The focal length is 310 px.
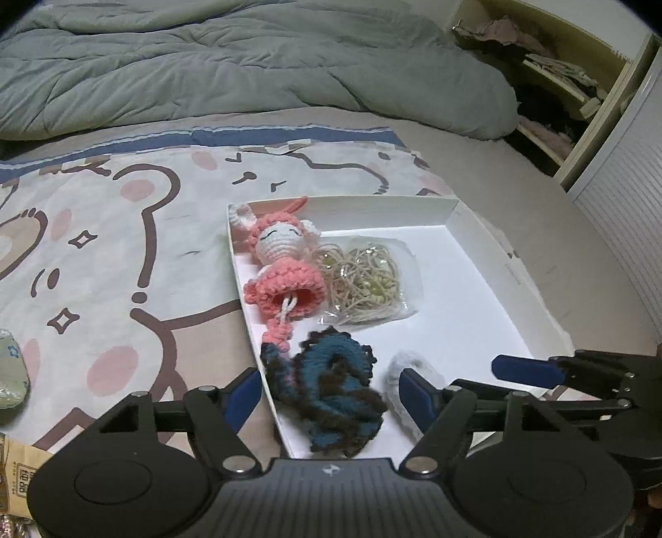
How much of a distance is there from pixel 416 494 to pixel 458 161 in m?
0.749

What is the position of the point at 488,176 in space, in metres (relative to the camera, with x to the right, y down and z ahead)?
(0.386, -0.311, 0.642)

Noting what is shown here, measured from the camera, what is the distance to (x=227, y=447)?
0.067 m

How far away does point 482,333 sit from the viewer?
0.321m

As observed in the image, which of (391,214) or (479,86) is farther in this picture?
(479,86)

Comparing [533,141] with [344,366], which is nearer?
[344,366]

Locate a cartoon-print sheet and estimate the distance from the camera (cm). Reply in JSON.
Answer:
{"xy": [104, 232], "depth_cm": 25.8}

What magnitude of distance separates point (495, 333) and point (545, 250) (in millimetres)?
352

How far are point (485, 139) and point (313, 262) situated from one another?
929mm

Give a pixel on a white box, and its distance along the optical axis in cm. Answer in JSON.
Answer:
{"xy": [451, 207], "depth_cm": 39.9}

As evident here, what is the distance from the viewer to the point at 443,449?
0.066 metres

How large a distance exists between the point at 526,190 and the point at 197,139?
80.0 centimetres

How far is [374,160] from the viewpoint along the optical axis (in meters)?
0.469

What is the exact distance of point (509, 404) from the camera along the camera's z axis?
3.23 inches

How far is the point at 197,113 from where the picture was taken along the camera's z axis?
1.539 feet

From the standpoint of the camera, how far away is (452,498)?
0.049 m

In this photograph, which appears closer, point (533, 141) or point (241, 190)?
point (241, 190)

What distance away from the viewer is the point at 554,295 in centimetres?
44.9

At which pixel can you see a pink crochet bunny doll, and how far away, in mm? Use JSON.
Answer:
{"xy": [281, 265], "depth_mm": 247}

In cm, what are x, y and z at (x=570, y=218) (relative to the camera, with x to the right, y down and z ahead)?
(72.6, -25.5, 70.1)

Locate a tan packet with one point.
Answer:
(17, 472)

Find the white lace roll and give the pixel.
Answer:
[395,389]
